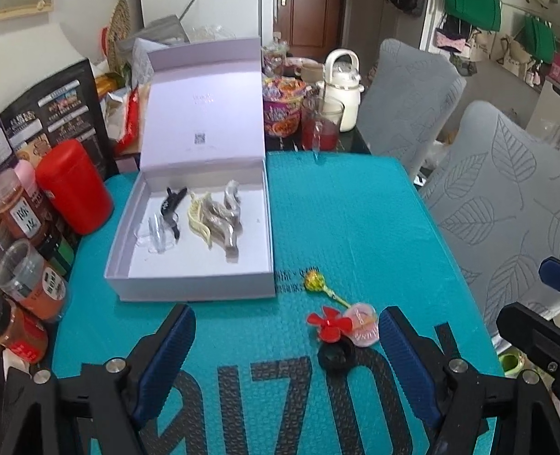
**How far away from the viewer does the open box at pixel (194, 286) sit in cm? Use a full sentence.**
The distance from the camera to the open box at pixel (194, 286) comes out to 32.7 centimetres.

**How far is the spot at (268, 103) from where the picture was taken in cm? Use a full sentence.**
Looking through the camera, the spot at (268, 103) is about 55.0 centimetres away.

**Which is the more faraway one, the spot at (145, 163) or the spot at (197, 6)? Use a full sentence.**
Of the spot at (145, 163) and the spot at (197, 6), the more remote from the camera is the spot at (197, 6).

**Estimate how far the open box at pixel (194, 286) lies from the spot at (197, 6) in the physical scene. Measure in cm. Use a full sentence.**
distance from the spot at (197, 6) to the open box at pixel (194, 286) is roughly 100.9 centimetres

